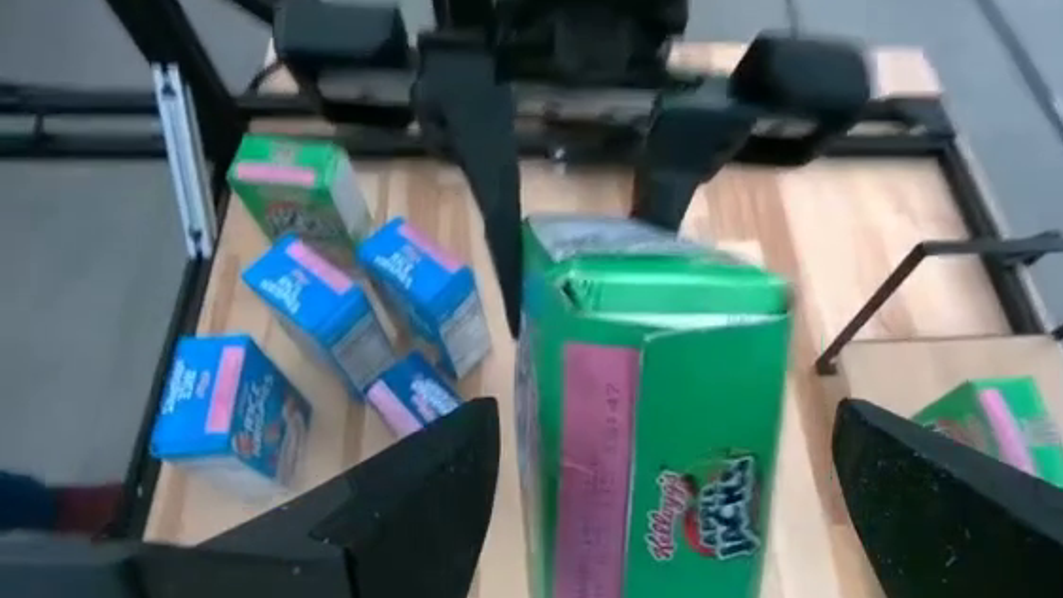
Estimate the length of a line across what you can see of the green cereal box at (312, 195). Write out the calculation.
True span ≈ 10.4 cm
Edges: (232, 168), (369, 215)
Span in the image = √((369 - 232)² + (215 - 168)²) = 145 px
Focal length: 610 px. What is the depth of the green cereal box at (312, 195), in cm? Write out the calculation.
Depth = focal length · true span / span in the image = 610 · 10.4 / 145 = 43.8 cm
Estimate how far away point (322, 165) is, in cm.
44.3
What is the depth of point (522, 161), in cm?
61.8
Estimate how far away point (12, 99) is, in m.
0.566
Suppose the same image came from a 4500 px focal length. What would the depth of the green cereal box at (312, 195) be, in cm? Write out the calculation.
Depth = focal length · true span / span in the image = 4500 · 10.4 / 145 = 322.8 cm
